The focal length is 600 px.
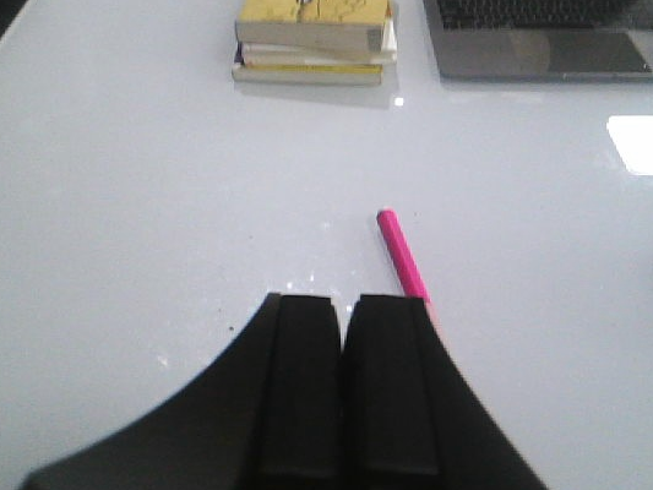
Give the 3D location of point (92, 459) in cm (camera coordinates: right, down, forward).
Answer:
(-2.5, 2.3, 6.8)

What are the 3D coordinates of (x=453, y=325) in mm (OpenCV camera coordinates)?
(89, 56, 424)

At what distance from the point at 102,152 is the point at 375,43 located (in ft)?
0.898

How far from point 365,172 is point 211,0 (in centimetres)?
35.0

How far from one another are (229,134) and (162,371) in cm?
24.2

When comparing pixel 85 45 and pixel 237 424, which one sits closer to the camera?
pixel 237 424

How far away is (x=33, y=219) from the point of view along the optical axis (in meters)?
0.492

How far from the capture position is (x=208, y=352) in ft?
1.350

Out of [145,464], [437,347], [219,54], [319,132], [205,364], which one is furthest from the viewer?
[219,54]

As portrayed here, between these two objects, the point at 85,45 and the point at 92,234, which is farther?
the point at 85,45

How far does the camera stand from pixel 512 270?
454mm

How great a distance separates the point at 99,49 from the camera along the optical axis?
65.0 centimetres

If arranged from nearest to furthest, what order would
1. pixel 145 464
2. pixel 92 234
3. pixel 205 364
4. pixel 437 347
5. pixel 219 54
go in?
1. pixel 145 464
2. pixel 437 347
3. pixel 205 364
4. pixel 92 234
5. pixel 219 54

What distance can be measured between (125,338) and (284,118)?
0.259 metres

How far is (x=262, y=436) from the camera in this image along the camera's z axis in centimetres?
7.9

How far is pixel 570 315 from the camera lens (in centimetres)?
42.8

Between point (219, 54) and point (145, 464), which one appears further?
point (219, 54)

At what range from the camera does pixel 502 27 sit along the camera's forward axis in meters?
0.660

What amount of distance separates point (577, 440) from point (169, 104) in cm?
45.3

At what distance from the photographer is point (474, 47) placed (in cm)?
63.4

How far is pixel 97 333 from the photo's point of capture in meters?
0.423

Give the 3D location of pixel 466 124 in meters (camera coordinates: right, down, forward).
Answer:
(0.134, -0.115, 0.565)

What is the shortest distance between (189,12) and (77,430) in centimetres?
50.2
